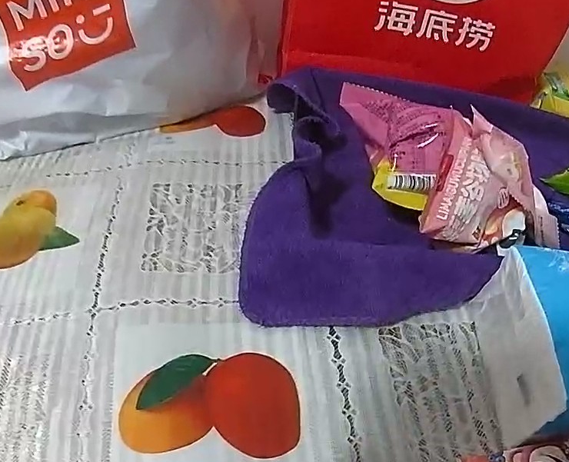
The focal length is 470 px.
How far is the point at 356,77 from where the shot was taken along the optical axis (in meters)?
0.37

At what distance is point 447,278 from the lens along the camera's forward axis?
0.23 m

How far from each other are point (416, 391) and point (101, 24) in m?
0.29

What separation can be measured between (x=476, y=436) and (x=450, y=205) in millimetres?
111

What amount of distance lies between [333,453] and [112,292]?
0.14m

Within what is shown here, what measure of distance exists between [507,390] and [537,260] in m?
0.06

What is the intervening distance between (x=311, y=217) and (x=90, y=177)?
0.559 ft

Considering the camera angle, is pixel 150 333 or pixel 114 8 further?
pixel 114 8

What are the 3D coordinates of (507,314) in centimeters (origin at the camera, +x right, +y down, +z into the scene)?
(10.5, 3.7, 20.3)

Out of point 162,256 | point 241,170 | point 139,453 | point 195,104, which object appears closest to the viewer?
point 139,453

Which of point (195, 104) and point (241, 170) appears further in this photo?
point (195, 104)

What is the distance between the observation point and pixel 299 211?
0.773 ft

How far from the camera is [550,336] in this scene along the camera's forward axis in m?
0.17

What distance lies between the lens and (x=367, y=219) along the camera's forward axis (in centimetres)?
28.5

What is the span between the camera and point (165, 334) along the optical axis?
0.732 feet

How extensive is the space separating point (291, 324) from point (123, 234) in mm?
118

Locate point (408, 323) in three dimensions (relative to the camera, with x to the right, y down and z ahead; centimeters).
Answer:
(6.4, 4.7, 23.5)

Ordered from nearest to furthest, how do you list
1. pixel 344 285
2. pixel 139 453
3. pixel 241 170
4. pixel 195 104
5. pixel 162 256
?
1. pixel 139 453
2. pixel 344 285
3. pixel 162 256
4. pixel 241 170
5. pixel 195 104

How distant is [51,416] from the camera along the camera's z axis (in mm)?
189

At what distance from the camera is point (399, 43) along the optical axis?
356 mm

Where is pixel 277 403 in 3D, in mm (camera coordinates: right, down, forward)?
(-5, 75, 200)

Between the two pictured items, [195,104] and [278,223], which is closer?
[278,223]

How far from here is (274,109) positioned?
390 millimetres
